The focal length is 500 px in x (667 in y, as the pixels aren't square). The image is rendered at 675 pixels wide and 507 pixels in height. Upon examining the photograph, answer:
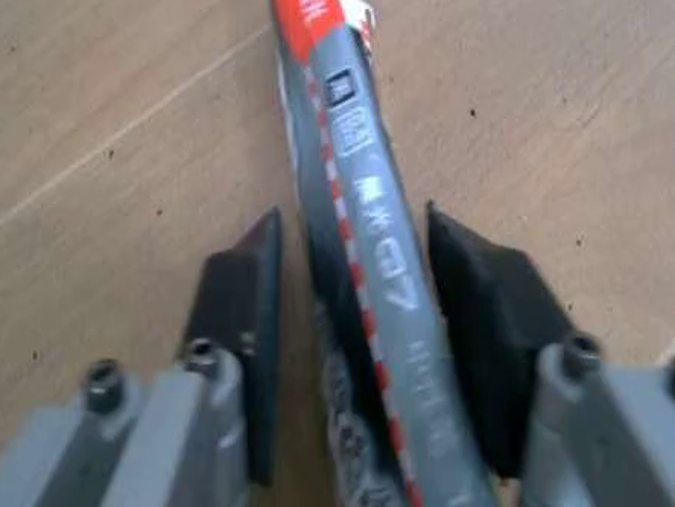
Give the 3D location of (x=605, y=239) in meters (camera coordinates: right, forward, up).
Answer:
(0.080, 0.152, 0.003)

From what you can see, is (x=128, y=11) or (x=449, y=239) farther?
(x=128, y=11)

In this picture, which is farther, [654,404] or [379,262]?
[379,262]

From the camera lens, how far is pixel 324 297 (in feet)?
0.40

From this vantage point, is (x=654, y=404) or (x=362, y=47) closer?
(x=654, y=404)

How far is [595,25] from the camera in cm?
18.7

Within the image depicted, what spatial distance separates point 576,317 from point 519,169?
1.56 inches

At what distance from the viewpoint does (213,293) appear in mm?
103

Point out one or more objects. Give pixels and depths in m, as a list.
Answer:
- grey-and-red tube (353, 180): 0.117 m

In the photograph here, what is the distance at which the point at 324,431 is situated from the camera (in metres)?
0.13

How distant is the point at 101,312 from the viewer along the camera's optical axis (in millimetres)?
139

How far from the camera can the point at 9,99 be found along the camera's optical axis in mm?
170

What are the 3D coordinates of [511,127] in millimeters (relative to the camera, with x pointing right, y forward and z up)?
(58, 168, 32)

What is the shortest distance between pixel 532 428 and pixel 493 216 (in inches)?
2.87

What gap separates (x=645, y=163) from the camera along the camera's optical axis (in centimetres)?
16.3

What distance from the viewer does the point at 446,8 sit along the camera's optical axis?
7.47 inches

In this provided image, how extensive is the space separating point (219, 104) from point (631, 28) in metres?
0.15

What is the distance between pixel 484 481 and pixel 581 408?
2.2cm
